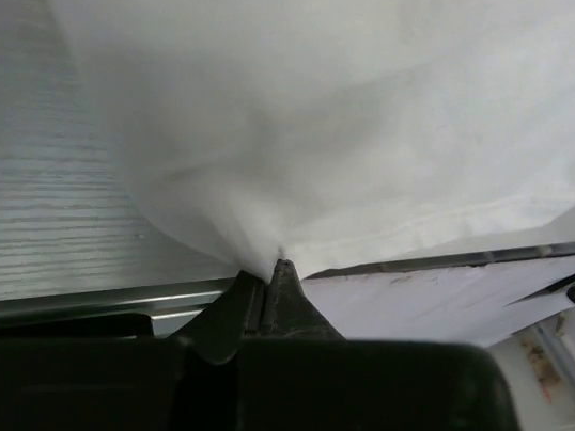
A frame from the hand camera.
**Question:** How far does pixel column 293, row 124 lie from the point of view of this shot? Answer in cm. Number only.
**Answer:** 9.6

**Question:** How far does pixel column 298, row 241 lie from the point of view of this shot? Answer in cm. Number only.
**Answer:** 14.5

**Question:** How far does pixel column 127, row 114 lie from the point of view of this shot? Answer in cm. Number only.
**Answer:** 7.8

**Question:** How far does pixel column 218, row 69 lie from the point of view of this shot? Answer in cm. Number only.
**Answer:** 7.7

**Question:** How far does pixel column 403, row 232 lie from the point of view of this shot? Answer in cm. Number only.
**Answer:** 16.9

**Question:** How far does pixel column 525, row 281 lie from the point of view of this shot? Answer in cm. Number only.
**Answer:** 34.2

